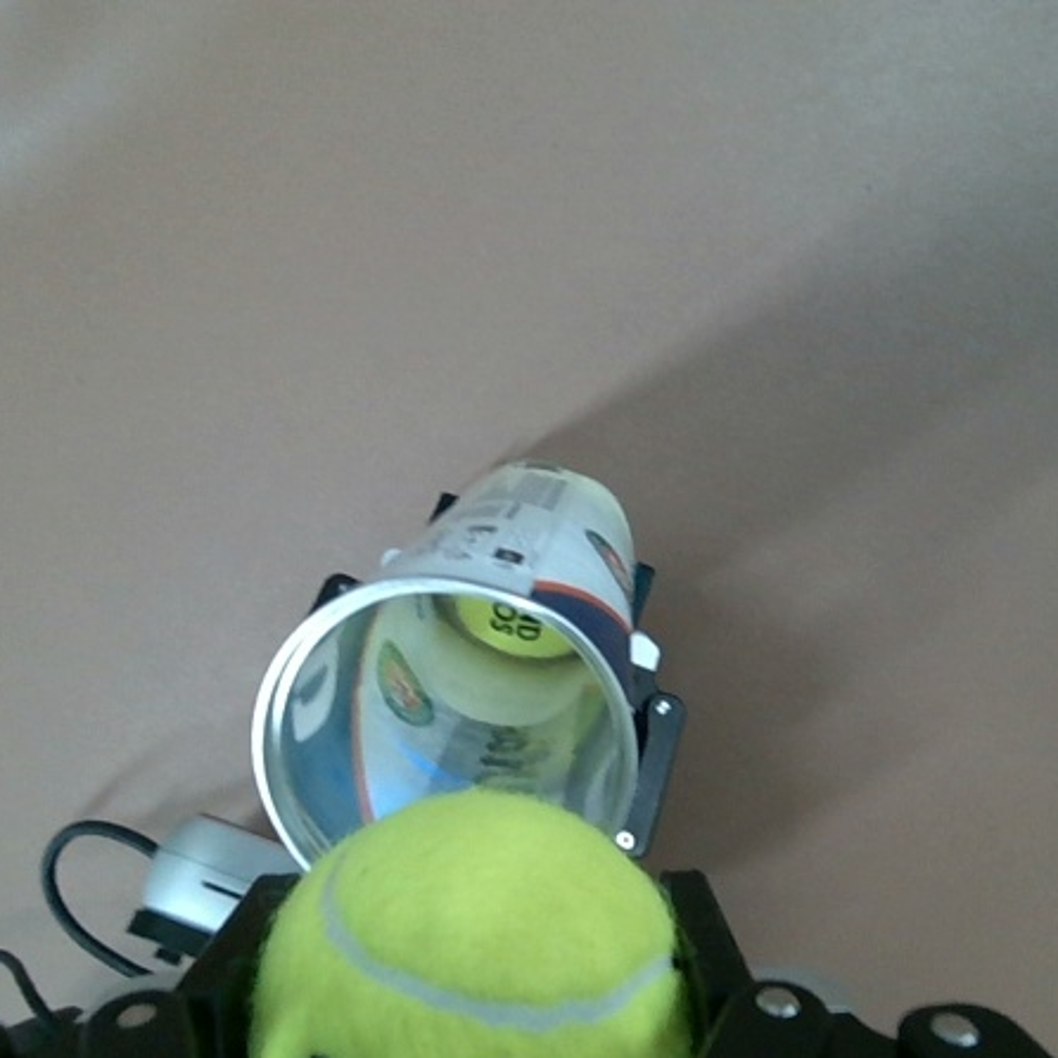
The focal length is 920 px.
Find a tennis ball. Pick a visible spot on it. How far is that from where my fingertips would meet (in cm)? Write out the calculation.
Where the fingertips would meet: at (480, 907), depth ≈ 16.4 cm
Tennis ball: at (470, 978), depth ≈ 11.2 cm
Forward = object depth − fingertip depth = 11.2 − 16.4 = -5.2 cm
Right of the fingertips ≈ 0.2 cm
Down from the fingertips ≈ -1.0 cm
Total distance = √(forward² + right² + down²) = √((-5.2)² + 0.2² + (-1.0)²) = 5.3 cm
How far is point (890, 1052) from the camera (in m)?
0.109
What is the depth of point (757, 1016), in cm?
10.9
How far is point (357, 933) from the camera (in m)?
0.119
